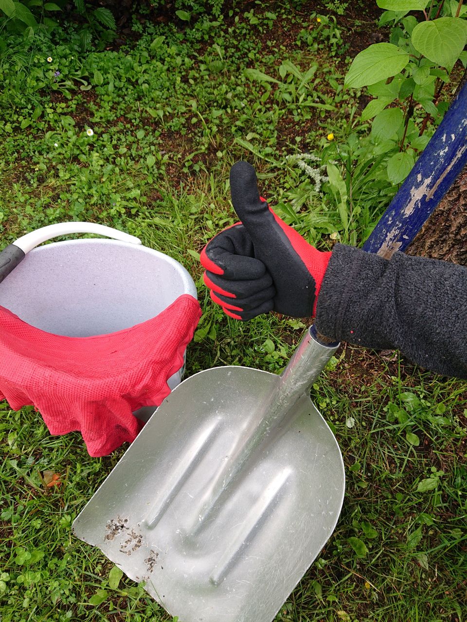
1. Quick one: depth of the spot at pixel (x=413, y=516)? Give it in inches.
30.4 inches
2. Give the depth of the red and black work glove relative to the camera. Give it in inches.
22.6 inches
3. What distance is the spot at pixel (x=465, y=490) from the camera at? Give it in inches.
30.9 inches
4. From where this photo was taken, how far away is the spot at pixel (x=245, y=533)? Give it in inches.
27.5 inches
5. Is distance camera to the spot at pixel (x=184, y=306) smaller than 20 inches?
no
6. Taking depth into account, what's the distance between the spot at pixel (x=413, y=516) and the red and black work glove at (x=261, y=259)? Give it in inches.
17.0 inches
